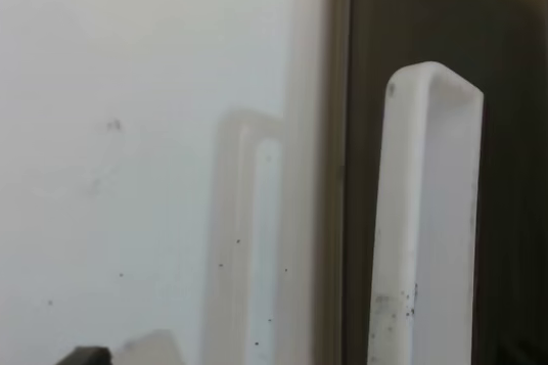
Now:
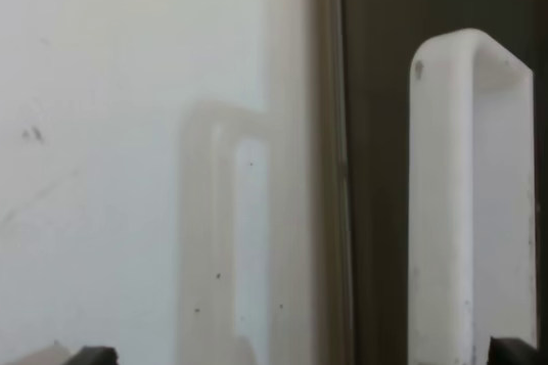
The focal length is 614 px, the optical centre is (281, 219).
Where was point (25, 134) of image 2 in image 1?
[109, 125]
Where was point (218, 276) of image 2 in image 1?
[238, 241]
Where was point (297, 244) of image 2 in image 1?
[302, 224]
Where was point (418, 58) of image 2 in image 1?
[392, 81]
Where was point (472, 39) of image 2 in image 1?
[431, 69]
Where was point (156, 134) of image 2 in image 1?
[199, 130]
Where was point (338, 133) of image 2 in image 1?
[341, 139]
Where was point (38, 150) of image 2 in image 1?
[116, 136]
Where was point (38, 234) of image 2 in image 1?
[113, 195]
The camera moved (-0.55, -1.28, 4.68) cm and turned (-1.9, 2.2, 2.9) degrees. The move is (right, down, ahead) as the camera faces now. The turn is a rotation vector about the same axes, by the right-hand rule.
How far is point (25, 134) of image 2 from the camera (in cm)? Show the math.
In image 1: (109, 125)
Lens distortion: small
With the camera's turn undone = (109, 125) rotated by (1.9, -2.2, -2.9) degrees = (77, 112)
Shift in x = 77 - 25 = 52 px
Pixels from centre = 77 - 281 = -204 px
Depth = (focal length × move right - pixels from centre × move ahead) / shift = (614 × (-0.55) - (-204) × 4.68) / 52 = (-337.7 - (-954.72)) / 52 = 617.02 / 52 = 11.9 cm
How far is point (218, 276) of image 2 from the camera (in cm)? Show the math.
In image 1: (238, 241)
Lens distortion: small
With the camera's turn undone = (238, 241) rotated by (1.9, -2.2, -2.9) degrees = (215, 223)
Shift in y = 223 - 276 = -53 px
Pixels from centre = 223 - 219 = 4 px
Depth = (focal length × move down - pixels from centre × move ahead) / shift = (614 × (-1.28) - 4 × 4.68) / (-53) = (-785.92 - 18.72) / (-53) = -804.64 / (-53) = 15.2 cm
